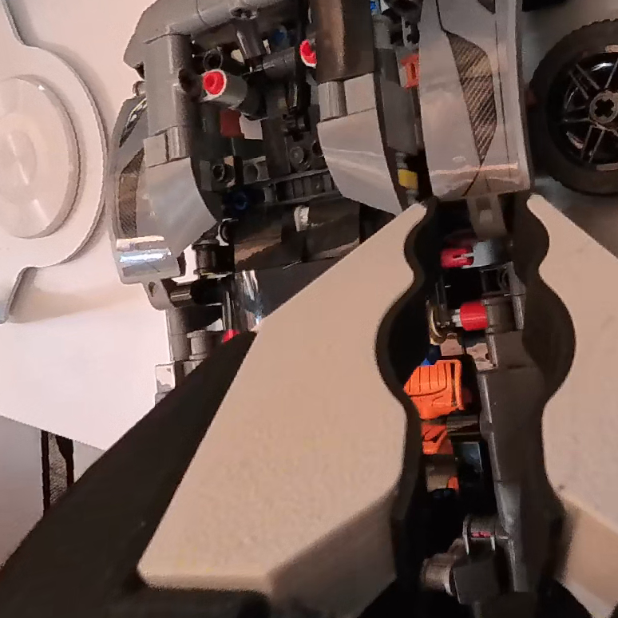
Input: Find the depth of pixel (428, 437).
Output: 0.161 metres
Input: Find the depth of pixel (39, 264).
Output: 0.294 metres
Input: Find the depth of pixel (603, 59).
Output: 0.141 metres
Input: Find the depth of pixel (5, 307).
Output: 0.312 metres
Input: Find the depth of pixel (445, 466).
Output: 0.159 metres
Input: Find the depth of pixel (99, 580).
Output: 0.072 metres
